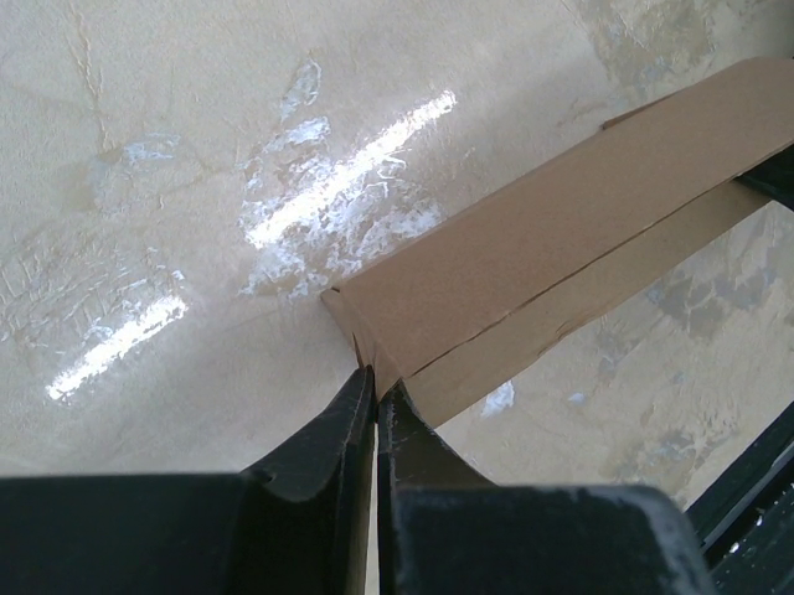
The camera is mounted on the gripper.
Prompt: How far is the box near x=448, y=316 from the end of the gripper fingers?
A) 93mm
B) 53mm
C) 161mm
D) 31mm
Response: D

